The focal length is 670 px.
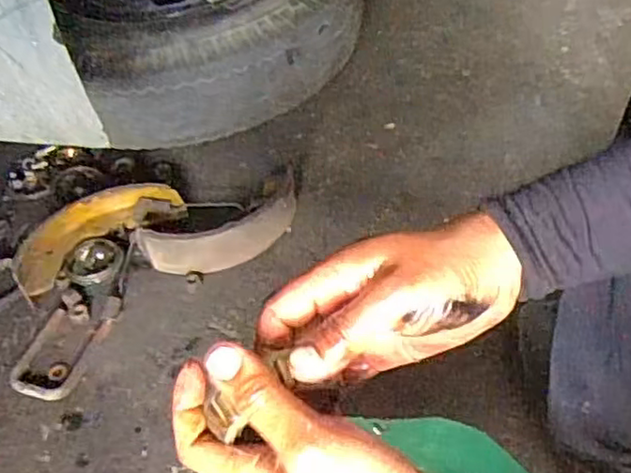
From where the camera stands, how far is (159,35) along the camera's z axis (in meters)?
1.040

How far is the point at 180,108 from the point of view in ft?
3.557

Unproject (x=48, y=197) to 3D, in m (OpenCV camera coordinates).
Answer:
(-0.441, -0.064, 1.105)

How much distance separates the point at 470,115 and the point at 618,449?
70.6 cm

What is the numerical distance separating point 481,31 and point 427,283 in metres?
1.164

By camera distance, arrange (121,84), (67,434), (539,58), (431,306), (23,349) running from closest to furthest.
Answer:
1. (431,306)
2. (67,434)
3. (23,349)
4. (121,84)
5. (539,58)

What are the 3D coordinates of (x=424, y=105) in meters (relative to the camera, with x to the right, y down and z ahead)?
(0.198, -0.237, 1.210)

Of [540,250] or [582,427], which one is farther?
[582,427]

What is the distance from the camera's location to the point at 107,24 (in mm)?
1041

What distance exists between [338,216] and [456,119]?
0.310 metres

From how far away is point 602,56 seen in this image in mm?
1275

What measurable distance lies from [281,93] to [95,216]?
0.369 m

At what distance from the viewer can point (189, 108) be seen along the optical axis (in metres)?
1.087

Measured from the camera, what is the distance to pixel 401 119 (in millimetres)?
1177

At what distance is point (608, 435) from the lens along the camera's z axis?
0.603 meters

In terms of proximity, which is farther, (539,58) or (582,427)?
(539,58)

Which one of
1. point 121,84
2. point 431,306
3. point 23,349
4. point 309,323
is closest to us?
point 431,306

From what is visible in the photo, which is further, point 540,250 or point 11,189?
point 11,189

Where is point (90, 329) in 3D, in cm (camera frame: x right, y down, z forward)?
(-30.2, 12.6, 90.0)

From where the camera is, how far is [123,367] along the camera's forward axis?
867 mm

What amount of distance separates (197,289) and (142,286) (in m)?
0.078

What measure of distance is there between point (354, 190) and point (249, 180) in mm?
165

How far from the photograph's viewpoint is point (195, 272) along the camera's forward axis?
37.25 inches
